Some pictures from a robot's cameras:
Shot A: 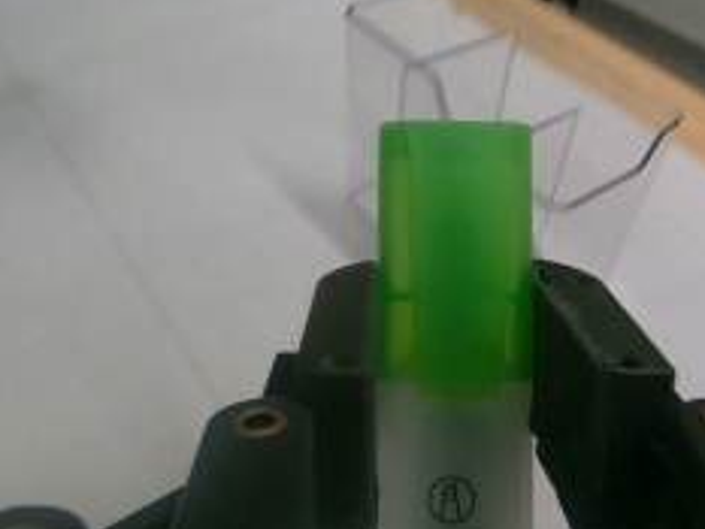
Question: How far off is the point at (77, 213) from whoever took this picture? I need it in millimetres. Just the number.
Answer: 337

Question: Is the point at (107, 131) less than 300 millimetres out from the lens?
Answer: No.

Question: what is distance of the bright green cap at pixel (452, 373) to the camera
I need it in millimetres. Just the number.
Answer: 91

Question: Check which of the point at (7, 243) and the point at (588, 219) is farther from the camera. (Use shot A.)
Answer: point at (7, 243)

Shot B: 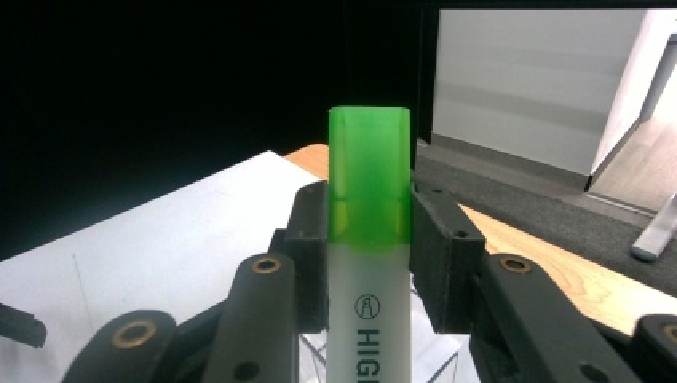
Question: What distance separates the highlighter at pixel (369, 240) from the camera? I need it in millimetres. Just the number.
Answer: 92

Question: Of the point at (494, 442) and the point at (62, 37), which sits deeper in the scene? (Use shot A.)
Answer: point at (62, 37)

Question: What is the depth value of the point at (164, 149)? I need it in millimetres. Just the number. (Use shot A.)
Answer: 372

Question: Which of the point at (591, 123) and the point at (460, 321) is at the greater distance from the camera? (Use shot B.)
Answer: point at (591, 123)

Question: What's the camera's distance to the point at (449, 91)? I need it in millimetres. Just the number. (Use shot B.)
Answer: 1887

